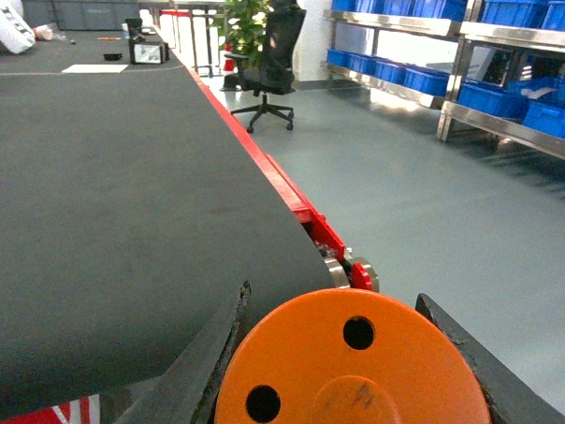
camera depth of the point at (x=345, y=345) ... 6.7cm
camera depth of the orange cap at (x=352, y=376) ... 6.5cm
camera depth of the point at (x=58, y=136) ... 84.1cm
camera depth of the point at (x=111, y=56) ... 164.6cm
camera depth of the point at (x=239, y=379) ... 6.5cm
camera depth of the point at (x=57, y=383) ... 35.3cm
